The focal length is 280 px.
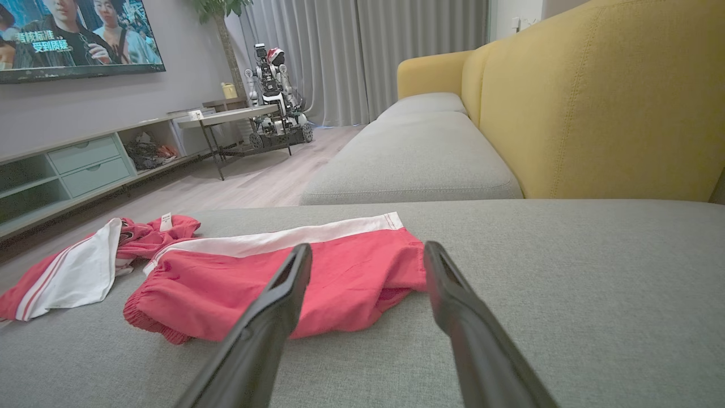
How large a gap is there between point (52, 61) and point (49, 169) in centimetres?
73.8

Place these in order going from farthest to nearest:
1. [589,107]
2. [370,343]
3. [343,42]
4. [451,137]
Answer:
[343,42]
[451,137]
[589,107]
[370,343]

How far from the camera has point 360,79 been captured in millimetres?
3472

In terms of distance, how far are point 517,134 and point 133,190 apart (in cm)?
273.8

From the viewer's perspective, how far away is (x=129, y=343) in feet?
0.927

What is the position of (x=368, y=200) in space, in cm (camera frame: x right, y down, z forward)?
(1.3, -0.7, 68.8)

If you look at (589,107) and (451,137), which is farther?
(451,137)

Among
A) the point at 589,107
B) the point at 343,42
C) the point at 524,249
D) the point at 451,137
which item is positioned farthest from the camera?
the point at 343,42

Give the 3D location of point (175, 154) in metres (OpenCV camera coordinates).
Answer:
(-1.574, -0.409, 2.332)

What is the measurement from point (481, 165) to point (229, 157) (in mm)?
2776

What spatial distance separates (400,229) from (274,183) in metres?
1.663

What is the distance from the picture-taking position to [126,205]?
192.1 cm

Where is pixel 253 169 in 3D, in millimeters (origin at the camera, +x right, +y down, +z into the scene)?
(-900, -284, 2310)

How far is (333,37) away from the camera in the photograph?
335.0 cm

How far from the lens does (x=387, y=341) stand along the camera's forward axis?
0.241 meters

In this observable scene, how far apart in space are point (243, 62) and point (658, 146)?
3.729 meters

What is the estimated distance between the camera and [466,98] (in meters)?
1.937

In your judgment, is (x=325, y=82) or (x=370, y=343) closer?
(x=370, y=343)

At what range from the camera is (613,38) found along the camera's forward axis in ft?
1.395

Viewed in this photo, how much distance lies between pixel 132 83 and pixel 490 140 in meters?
2.750

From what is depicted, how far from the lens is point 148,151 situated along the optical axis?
2.261m

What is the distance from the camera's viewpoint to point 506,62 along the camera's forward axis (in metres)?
0.889

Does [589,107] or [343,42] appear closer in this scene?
[589,107]
